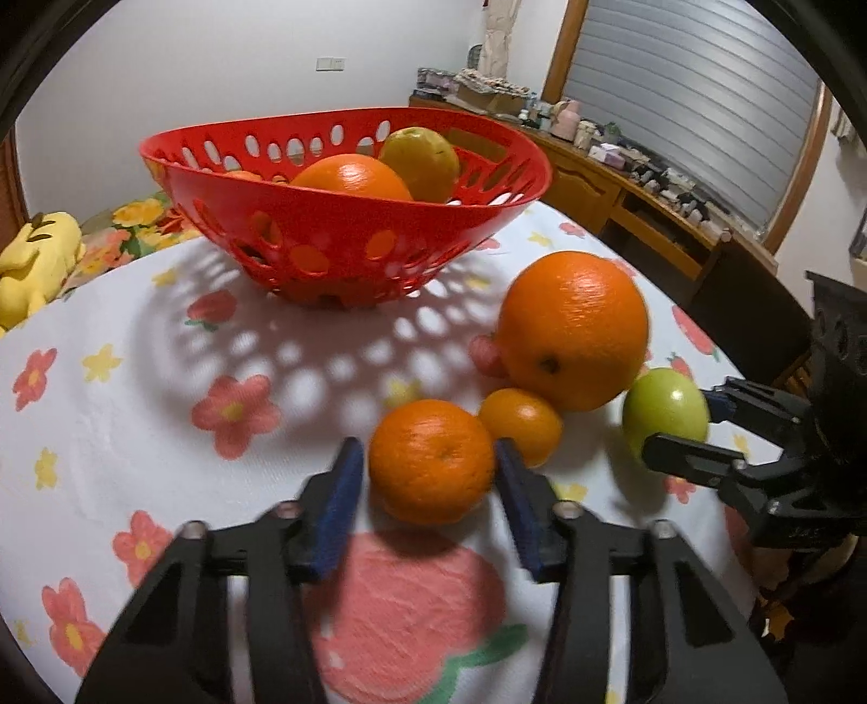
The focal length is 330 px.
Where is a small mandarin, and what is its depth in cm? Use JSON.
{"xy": [523, 425], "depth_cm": 12.4}
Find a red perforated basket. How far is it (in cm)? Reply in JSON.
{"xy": [227, 179], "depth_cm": 7.7}
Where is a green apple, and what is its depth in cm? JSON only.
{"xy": [664, 414], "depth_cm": 12.6}
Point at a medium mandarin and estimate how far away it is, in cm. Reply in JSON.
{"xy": [430, 461], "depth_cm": 9.9}
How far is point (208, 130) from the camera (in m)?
0.154
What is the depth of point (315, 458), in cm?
12.9
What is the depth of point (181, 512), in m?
0.096
